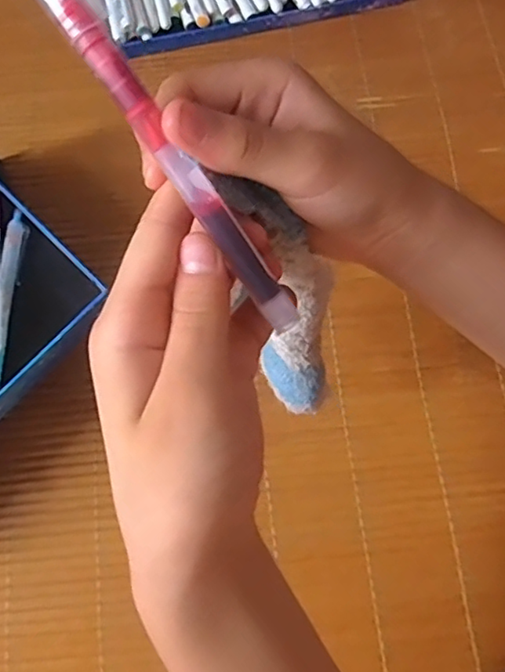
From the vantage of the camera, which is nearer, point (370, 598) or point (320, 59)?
point (370, 598)

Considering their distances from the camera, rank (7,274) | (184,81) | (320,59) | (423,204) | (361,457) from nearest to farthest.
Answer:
(184,81)
(423,204)
(7,274)
(361,457)
(320,59)

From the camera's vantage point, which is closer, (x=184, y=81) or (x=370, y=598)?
(x=184, y=81)

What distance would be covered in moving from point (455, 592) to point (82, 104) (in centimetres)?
47.5

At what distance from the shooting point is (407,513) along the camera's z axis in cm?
41.7

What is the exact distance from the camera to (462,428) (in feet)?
1.412

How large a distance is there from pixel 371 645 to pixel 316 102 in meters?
0.358

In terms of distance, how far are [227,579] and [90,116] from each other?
1.400 ft

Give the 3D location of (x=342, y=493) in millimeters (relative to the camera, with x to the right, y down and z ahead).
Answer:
(62, 107, 422)

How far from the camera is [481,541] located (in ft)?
1.362

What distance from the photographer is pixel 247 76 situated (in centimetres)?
17.3

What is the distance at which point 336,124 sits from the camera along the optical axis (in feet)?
0.577

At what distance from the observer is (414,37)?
19.95 inches

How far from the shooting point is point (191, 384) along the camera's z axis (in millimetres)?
151

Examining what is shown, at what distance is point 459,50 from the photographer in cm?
50.0

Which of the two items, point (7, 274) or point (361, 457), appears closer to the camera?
point (7, 274)

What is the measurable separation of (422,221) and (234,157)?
76 mm

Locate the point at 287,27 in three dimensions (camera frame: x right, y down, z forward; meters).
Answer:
(0.033, -0.292, 0.513)

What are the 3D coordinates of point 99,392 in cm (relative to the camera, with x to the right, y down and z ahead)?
(-4.1, 1.5, 15.8)

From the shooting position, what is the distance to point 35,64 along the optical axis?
506mm

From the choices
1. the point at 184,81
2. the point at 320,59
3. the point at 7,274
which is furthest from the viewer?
the point at 320,59

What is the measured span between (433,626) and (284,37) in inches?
19.22

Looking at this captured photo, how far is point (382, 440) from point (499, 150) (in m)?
0.262
